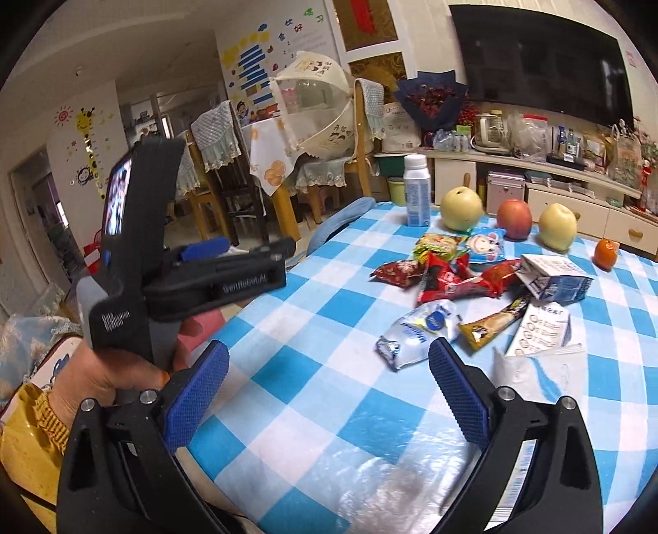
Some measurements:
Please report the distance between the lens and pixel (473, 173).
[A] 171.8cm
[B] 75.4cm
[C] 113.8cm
[C]
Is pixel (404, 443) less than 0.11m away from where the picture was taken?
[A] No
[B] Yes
[A]
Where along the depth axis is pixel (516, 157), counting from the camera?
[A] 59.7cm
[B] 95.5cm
[B]
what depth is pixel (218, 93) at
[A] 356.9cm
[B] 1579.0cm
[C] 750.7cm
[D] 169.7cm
[A]
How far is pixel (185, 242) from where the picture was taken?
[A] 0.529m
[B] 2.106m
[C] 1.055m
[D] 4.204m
[B]
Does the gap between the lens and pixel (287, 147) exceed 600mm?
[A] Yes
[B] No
[A]
